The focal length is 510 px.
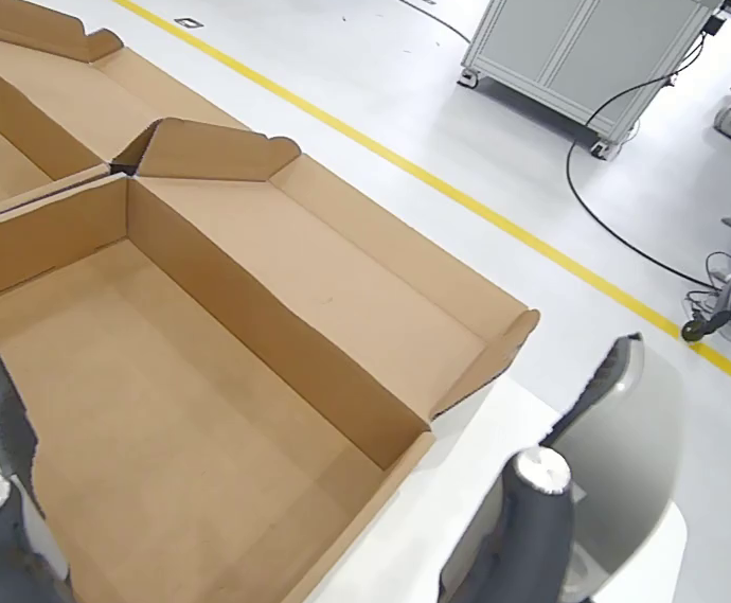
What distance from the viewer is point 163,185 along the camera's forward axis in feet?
1.409

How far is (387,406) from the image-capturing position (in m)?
0.359

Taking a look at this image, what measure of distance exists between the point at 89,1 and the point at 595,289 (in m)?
2.520

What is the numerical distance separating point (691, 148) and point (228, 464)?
3950 mm

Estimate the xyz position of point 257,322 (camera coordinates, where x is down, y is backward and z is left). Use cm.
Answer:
(1.7, -40.1, 8.8)

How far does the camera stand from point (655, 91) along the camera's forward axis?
2598 millimetres

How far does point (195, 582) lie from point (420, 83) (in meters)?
2.882

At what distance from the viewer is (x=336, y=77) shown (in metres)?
2.489

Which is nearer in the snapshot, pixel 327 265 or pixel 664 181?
pixel 327 265

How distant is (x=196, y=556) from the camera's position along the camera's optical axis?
0.971 feet

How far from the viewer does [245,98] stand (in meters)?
2.015

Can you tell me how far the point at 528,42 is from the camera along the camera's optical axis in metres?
2.804

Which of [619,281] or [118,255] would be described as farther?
[619,281]

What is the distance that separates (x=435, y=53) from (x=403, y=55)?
0.323 meters

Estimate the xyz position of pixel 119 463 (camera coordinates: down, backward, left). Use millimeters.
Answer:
(109, -316, 166)

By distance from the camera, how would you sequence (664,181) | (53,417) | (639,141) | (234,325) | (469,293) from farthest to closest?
(639,141)
(664,181)
(469,293)
(234,325)
(53,417)

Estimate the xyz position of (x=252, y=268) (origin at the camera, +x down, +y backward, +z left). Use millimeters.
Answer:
(-26, -392, 90)

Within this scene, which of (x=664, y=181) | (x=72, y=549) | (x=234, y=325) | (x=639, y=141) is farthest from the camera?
(x=639, y=141)

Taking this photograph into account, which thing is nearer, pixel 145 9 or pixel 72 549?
pixel 72 549

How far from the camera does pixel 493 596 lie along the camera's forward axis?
0.233 feet

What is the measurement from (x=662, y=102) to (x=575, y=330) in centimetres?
331.9

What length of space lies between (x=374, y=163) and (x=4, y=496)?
6.558 ft

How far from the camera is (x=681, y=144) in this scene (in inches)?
136.68
